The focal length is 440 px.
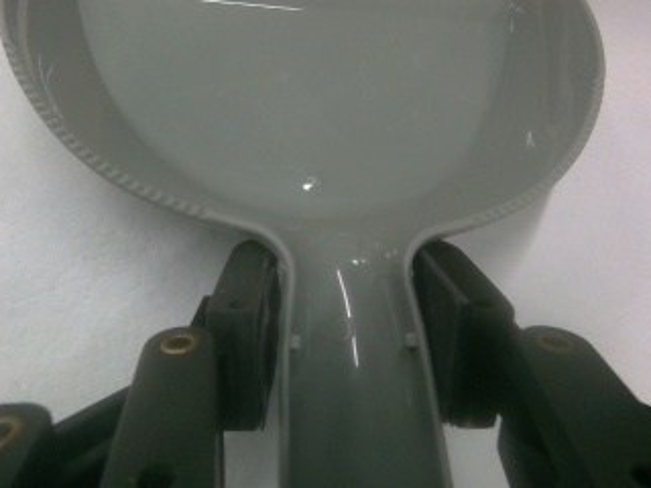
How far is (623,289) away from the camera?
0.17m

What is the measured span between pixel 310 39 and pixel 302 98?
31 mm

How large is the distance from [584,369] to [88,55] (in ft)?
0.47

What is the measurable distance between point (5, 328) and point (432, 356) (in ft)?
0.39

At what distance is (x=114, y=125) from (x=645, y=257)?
0.19 m

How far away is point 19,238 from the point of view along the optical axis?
132 millimetres

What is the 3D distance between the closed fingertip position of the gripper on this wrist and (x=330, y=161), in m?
0.04

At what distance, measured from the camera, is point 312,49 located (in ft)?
0.51

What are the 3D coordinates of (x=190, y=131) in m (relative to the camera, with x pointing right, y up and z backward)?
(-0.040, 0.033, -0.126)

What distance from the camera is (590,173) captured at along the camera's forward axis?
187mm

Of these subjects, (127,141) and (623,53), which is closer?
(127,141)

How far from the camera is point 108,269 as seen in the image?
5.27 inches

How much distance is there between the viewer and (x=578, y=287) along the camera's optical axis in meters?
0.16

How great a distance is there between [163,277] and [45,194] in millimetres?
51

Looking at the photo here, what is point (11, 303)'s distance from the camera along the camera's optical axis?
0.12m

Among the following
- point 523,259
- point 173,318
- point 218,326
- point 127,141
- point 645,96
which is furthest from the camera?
point 645,96

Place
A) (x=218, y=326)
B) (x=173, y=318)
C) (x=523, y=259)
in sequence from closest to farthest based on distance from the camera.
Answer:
1. (x=218, y=326)
2. (x=173, y=318)
3. (x=523, y=259)

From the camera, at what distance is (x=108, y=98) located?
0.401ft

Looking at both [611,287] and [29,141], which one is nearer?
[29,141]

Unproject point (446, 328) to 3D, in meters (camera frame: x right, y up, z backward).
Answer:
(0.021, -0.015, -0.077)

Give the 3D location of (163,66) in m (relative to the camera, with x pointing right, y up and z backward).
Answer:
(-0.050, 0.055, -0.133)

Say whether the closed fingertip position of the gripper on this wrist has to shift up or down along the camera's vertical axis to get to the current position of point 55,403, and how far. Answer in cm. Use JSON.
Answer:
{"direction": "down", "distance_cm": 3.7}

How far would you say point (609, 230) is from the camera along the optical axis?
0.577 feet

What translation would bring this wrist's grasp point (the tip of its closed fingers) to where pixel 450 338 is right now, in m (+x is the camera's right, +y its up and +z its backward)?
(0.018, -0.008, 0.038)

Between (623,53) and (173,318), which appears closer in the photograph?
(173,318)

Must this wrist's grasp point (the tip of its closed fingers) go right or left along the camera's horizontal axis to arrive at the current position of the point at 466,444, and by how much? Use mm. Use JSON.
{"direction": "right", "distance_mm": 36}
